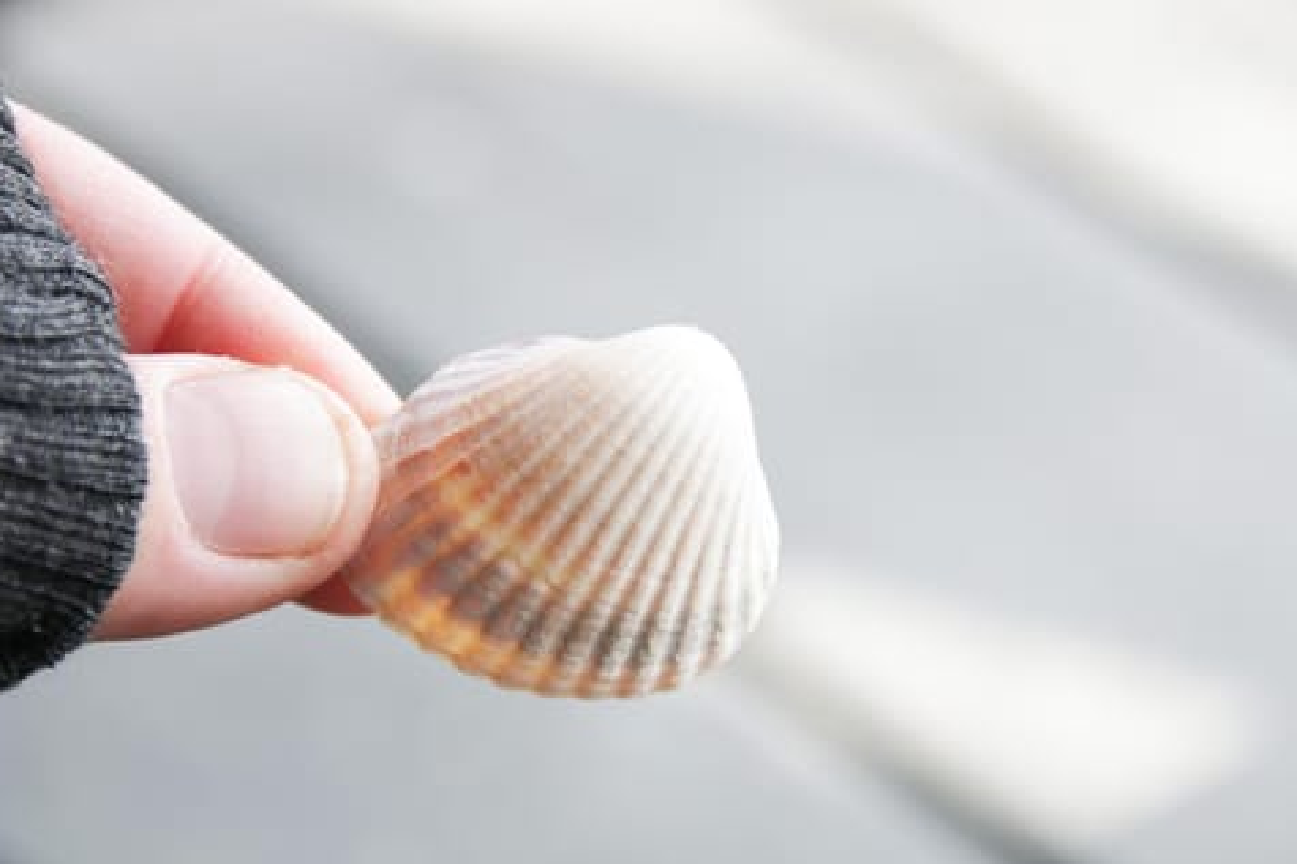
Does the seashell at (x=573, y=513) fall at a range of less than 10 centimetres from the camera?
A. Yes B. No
B.
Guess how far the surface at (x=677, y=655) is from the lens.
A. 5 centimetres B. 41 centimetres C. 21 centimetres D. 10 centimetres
C.
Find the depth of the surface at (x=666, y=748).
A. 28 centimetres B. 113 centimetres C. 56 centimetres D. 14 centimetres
A.
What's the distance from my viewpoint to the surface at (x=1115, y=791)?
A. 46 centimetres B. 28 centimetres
B.
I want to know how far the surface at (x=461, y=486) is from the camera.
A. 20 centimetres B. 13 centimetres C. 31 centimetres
A.
